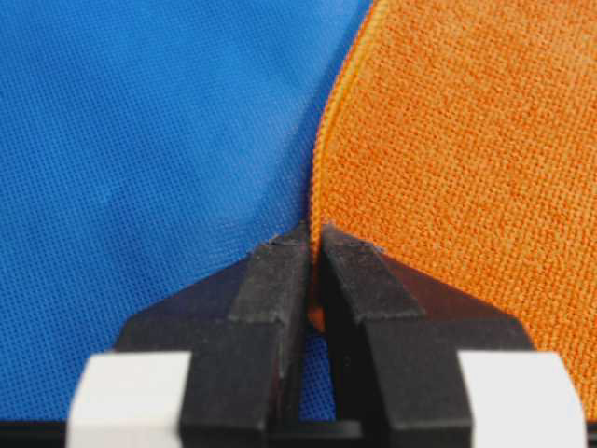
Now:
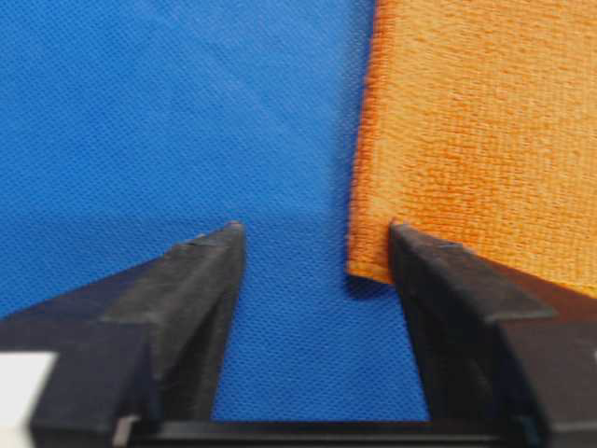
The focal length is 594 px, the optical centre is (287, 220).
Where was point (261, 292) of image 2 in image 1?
out of view
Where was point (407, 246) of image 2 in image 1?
on the gripper
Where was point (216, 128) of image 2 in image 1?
out of view
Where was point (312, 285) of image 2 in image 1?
out of view
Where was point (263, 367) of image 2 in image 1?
out of view
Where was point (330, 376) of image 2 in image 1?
out of view
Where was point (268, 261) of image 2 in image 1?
out of view
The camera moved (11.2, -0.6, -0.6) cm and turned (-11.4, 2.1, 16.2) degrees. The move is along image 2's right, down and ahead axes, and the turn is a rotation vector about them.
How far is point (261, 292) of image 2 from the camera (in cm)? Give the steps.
In image 1: out of view, so can't triangulate
Depth: about 16.6 cm
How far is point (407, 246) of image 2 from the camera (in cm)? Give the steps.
In image 1: it moves with the camera, so can't triangulate
Depth: about 14.6 cm
